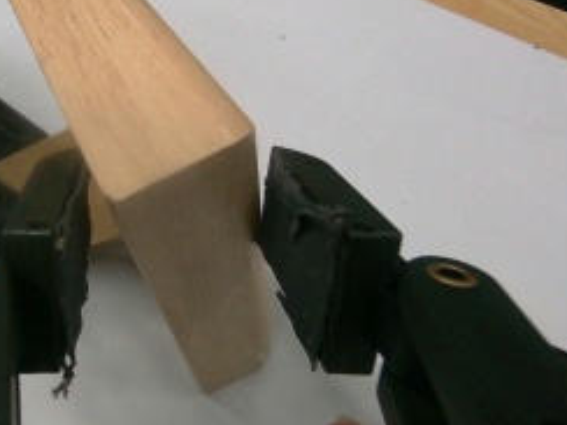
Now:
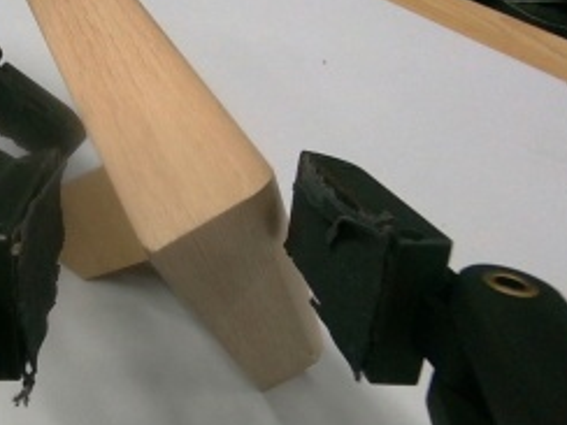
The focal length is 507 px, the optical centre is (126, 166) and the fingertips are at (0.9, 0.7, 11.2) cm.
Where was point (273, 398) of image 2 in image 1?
[222, 397]
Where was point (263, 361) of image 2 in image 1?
[212, 357]
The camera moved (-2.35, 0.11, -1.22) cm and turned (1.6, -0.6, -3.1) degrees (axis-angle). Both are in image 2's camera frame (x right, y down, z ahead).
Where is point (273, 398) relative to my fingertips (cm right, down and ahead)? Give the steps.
In image 1: (222, 397)
Lens distortion: small
Without the rotation = (222, 397) rotated by (-1.6, 0.6, 3.1) degrees = (216, 420)
Parallax in x = 216 - 273 = -57 px
Pixels from centre = 216 - 126 = 90 px
Depth = (focal length * move right - pixels from centre * move ahead) / parallax = (507 * (-2.35) - 90 * (-1.22)) / (-57) = (-1191.45 - (-109.8)) / (-57) = -1081.65 / (-57) = 19.0 cm
Right of the camera = (x - centre x) * depth / focal length = (273 - 126) * 19.0 / 507 = 5.5 cm
Down from the camera = (y - centre y) * depth / focal length = (398 - 166) * 19.0 / 507 = 8.7 cm
From the fingertips = (right, down, depth) - fingertips = (5.5, 8.7, 19.0) - (0.9, 0.7, 11.2) = (4.6, 8.0, 7.8) cm
Would the fingertips close on that exact spot? no
